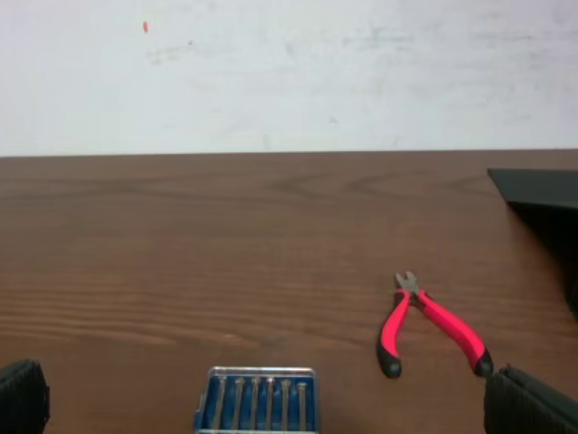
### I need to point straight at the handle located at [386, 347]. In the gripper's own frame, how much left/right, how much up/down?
7.9 centimetres right; 13.2 centimetres down

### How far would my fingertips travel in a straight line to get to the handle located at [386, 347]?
about 22.6 centimetres

